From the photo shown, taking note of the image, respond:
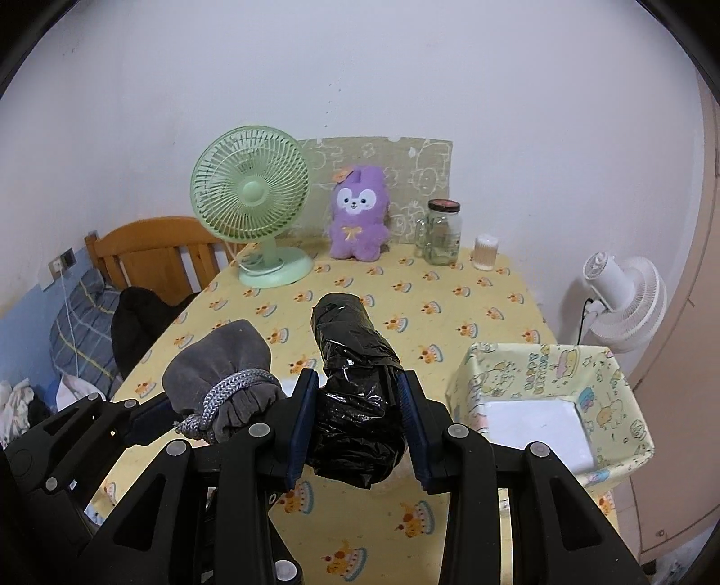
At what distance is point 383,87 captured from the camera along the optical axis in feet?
1.614

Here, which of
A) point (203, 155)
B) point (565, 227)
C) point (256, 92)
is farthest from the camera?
point (565, 227)

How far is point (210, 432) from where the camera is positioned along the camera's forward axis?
0.088 m

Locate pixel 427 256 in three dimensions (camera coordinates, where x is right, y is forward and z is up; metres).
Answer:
(0.160, 0.620, 0.119)

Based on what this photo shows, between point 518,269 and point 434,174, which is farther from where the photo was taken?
point 518,269

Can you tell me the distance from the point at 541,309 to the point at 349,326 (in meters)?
0.865

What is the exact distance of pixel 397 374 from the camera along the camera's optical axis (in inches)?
4.56

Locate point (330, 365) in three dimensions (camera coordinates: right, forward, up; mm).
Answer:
(-11, 115, -24)

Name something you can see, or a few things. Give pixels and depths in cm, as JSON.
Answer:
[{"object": "patterned storage box", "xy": [549, 405], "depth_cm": 27.5}]

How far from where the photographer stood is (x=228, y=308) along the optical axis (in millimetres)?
502

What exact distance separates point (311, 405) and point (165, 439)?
1.022 feet

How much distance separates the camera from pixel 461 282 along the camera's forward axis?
549 millimetres

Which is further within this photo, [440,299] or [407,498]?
[440,299]

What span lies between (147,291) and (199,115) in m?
0.585

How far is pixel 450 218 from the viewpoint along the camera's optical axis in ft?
1.805

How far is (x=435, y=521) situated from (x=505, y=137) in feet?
2.446

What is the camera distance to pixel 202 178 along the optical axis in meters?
0.371

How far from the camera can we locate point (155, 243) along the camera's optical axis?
0.785 metres
